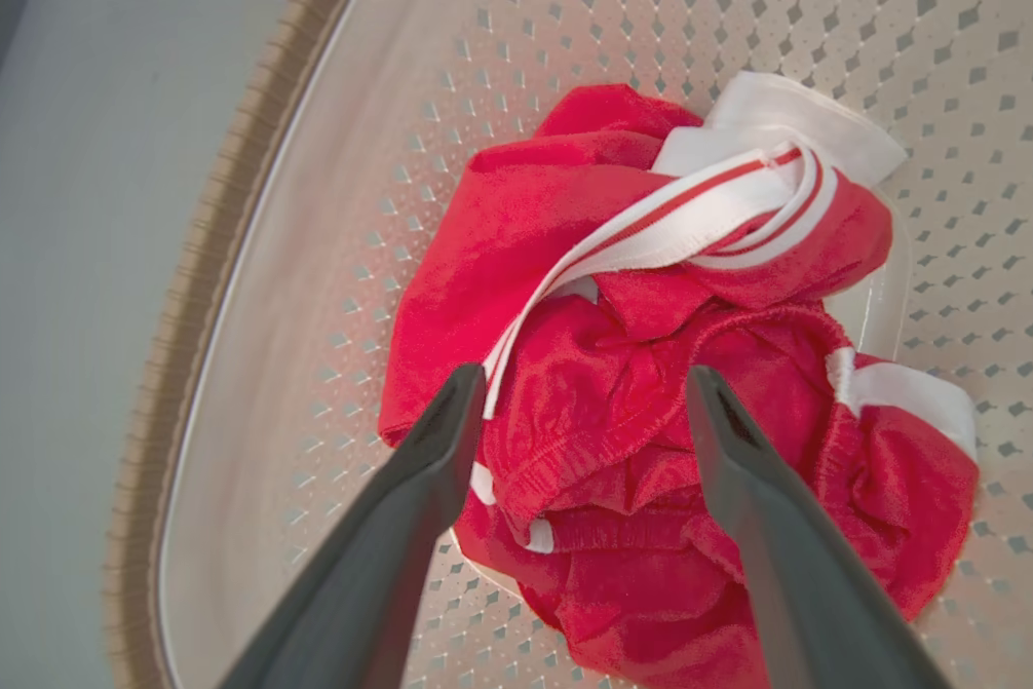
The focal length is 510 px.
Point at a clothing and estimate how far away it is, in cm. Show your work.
Position in the image: (615, 273)
Edges: (513, 575), (875, 199)
Span in pixels = sqrt((875 - 513)^2 + (575 - 199)^2) = 522 px
Real span ≈ 19.1 cm
Depth = focal length * real span / span in pixels = 510 * 19.1 / 522 = 18.7 cm
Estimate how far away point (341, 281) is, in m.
0.201
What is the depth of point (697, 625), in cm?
19.3
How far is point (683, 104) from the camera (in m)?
0.222
